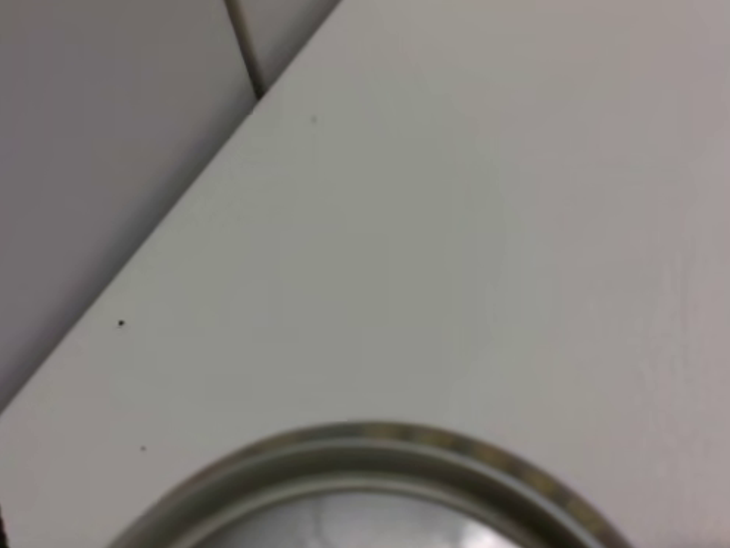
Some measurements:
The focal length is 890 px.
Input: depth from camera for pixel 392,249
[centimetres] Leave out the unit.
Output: 19.9
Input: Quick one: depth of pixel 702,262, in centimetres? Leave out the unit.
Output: 18.8
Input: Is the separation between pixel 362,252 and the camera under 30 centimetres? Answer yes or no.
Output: yes
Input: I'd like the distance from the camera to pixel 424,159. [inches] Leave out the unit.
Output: 8.3
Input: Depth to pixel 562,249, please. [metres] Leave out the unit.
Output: 0.194
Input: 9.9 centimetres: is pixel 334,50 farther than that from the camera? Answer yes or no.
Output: yes
